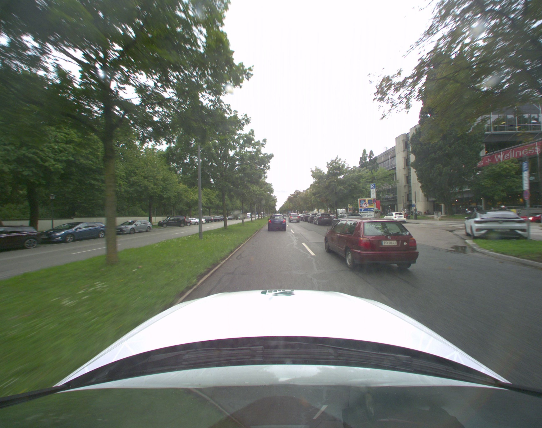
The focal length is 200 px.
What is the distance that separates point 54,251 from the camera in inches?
432

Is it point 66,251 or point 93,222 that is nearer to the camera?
point 66,251

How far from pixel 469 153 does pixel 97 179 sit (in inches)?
1670

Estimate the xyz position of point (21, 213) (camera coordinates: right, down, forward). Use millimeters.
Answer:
(-32803, 50, 26222)

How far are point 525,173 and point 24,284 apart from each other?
4837 centimetres

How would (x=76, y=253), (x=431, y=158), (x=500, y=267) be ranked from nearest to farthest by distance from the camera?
1. (x=500, y=267)
2. (x=76, y=253)
3. (x=431, y=158)

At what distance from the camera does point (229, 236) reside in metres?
12.1

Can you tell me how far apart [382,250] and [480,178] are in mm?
33548

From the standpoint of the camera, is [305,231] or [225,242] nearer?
[225,242]

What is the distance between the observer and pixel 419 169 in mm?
29703

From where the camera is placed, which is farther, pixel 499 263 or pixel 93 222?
pixel 93 222

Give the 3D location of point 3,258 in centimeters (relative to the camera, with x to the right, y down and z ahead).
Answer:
(-1231, 206, 918)

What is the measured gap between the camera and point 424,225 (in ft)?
74.3

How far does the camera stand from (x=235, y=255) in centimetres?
748

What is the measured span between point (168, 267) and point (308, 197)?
4344 centimetres

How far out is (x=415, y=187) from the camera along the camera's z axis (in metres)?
46.6

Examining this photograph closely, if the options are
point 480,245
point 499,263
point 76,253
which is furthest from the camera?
point 76,253

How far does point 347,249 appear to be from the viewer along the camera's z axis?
5.66 metres

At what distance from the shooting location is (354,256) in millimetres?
5258

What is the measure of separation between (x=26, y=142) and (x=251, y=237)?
391 inches

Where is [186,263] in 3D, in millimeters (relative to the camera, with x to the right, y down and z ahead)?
(-2340, 1322, 5376)

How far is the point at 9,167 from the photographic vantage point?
12.1 meters

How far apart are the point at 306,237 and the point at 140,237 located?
14408 millimetres
